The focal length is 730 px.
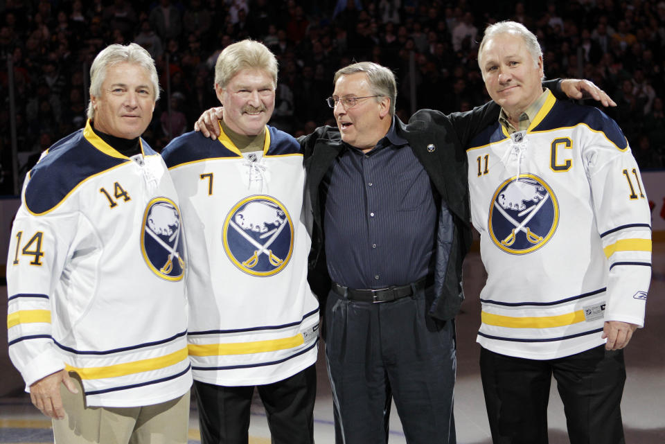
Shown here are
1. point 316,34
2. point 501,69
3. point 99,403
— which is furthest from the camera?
point 316,34

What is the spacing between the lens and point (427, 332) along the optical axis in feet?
8.87

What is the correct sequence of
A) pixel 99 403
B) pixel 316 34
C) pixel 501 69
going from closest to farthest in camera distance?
pixel 99 403 → pixel 501 69 → pixel 316 34

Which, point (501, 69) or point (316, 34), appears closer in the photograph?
point (501, 69)

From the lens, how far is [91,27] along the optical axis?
9.84 metres

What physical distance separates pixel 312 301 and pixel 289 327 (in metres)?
0.17

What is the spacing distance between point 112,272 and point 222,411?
722 mm

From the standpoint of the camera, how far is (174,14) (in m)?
10.4

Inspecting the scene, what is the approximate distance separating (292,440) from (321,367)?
2.34 m

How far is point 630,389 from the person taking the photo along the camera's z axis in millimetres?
4391

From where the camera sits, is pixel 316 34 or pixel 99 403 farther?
pixel 316 34

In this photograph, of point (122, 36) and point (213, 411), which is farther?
point (122, 36)

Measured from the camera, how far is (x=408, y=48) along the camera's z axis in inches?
363

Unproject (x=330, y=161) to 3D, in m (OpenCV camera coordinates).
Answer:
(-0.01, -0.23, 2.80)

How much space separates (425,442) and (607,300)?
86 centimetres

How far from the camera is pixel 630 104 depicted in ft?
30.9

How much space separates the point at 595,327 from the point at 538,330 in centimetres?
20

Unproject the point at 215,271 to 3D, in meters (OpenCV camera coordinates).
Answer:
(-0.42, 0.18, 2.61)

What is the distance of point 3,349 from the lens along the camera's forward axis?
5660 millimetres

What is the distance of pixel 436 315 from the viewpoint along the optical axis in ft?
8.79

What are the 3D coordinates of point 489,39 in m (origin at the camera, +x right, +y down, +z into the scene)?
(0.60, -0.69, 2.75)

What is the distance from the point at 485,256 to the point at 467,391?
190 centimetres

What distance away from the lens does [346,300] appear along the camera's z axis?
9.04 feet
